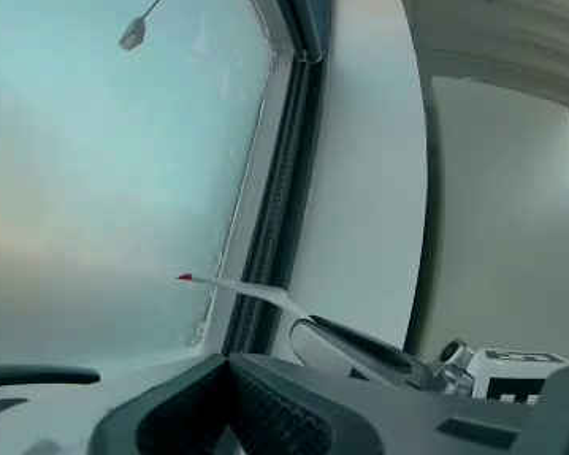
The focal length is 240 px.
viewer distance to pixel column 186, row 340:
37.2 cm
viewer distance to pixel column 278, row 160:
49.3 cm
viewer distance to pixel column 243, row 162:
48.3 cm
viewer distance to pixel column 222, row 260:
45.1 cm
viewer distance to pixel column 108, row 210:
20.6 cm
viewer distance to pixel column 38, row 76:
11.3 cm
